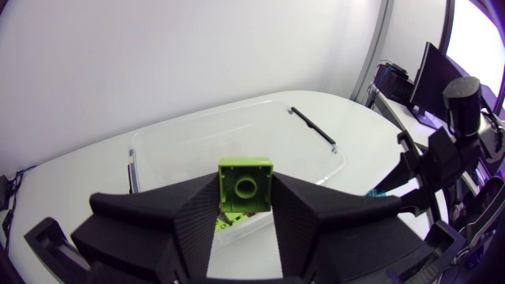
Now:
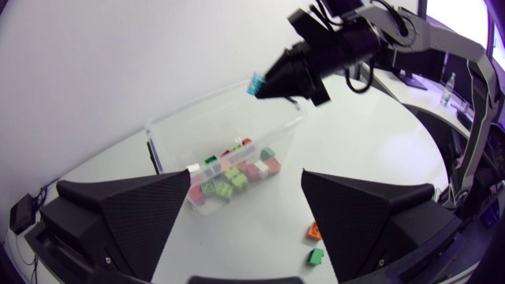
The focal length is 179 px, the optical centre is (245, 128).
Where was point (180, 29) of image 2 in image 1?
[196, 18]
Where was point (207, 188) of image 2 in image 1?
hidden
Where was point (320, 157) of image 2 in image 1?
hidden
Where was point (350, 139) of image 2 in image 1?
[367, 180]
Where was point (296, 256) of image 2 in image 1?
out of view
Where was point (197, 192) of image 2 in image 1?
hidden
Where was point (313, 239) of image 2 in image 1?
out of view
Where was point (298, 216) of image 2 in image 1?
hidden
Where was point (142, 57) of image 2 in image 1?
[144, 44]
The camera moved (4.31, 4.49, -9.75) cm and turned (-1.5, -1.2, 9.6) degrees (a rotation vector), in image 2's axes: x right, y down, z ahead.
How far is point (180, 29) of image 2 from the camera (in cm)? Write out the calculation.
In image 1: (196, 18)
Lens distortion: too large to triangulate
Depth by eye ≈ 50.4 cm
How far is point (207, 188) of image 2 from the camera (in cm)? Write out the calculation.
In image 1: hidden, so can't triangulate
Depth by eye ≈ 28.6 cm
